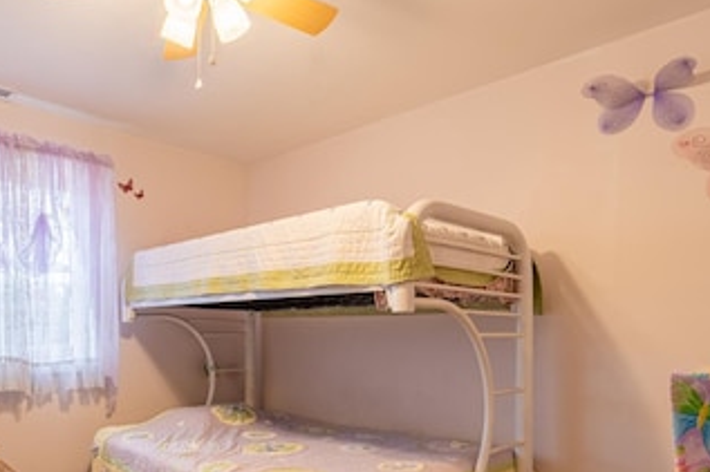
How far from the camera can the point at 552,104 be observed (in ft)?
9.73

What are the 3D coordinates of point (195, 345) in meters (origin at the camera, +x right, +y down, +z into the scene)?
(-1.13, 0.77, 3.62)

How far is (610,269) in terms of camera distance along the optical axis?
271 centimetres

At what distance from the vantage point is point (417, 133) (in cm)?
338

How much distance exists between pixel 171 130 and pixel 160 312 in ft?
3.81

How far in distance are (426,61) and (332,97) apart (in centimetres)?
55

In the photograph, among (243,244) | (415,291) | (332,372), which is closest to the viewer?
(415,291)

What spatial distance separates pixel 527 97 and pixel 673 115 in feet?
2.00

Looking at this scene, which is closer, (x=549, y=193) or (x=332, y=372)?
(x=549, y=193)

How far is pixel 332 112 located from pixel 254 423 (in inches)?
74.4

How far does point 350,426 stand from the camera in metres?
3.24

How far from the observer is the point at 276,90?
3030 mm

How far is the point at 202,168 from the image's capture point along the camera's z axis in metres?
3.89

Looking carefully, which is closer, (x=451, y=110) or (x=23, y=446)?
(x=23, y=446)

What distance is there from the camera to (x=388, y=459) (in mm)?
2347

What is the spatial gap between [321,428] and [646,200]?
1.88 meters

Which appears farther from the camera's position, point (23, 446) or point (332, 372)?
point (332, 372)

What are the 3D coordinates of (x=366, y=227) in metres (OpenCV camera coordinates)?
(0.02, -0.02, 2.06)

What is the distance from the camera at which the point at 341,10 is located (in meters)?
2.38

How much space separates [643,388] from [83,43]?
2843 mm

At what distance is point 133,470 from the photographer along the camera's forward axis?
2399 mm

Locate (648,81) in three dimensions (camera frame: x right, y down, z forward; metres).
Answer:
(1.17, -0.60, 2.76)

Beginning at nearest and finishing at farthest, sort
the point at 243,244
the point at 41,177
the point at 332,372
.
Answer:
the point at 243,244 < the point at 41,177 < the point at 332,372
